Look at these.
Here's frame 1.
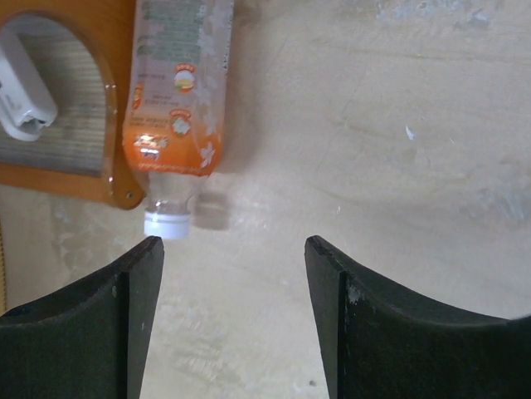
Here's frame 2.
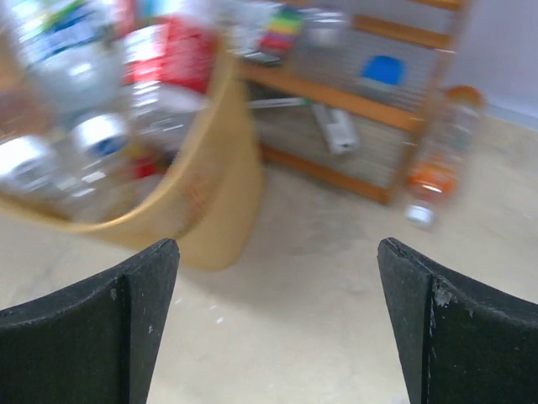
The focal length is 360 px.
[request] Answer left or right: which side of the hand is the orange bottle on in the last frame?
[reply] Right.
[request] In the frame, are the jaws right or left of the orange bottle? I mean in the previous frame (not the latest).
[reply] Right.
